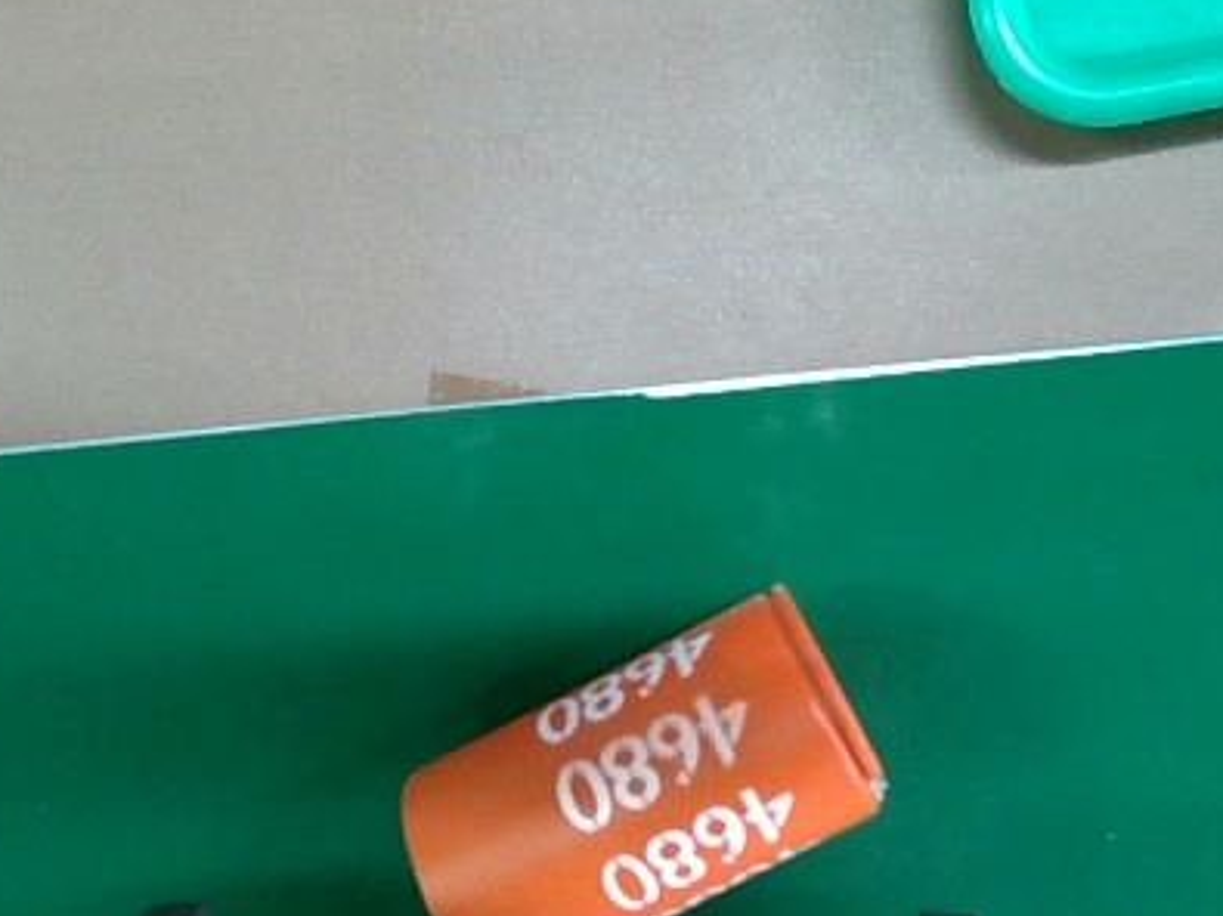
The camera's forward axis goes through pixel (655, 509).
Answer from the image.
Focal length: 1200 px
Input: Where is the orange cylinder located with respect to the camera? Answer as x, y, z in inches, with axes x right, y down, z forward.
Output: (0.3, 1.6, 7.3)
